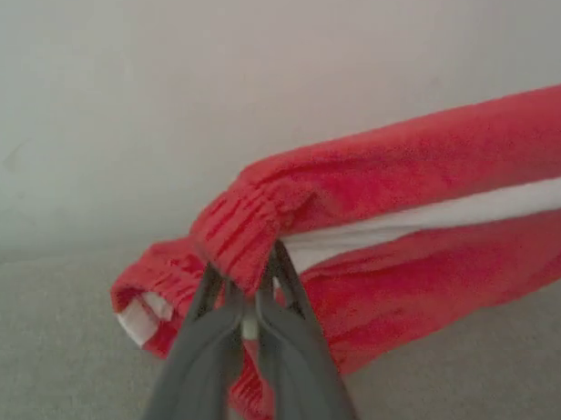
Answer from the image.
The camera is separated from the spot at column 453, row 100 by 39.2 cm.
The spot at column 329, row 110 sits 36.2 cm from the camera.
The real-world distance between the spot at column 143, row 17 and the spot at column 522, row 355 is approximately 30.2 cm.
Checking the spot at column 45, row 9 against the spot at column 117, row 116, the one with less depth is the spot at column 45, row 9.
